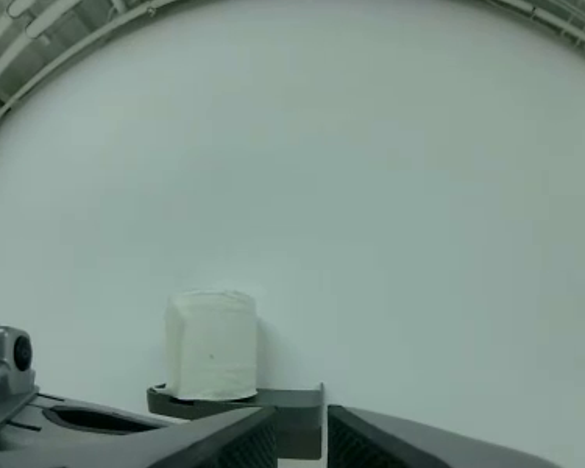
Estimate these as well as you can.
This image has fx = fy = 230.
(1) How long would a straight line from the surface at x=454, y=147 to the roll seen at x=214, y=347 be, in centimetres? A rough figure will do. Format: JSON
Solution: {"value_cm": 45}
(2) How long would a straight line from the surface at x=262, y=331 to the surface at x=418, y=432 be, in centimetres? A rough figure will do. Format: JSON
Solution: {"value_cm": 23}
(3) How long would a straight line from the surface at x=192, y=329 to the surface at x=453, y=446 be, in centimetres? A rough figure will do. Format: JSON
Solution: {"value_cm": 19}
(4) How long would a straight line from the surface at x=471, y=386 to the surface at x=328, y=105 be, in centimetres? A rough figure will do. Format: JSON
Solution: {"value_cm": 49}
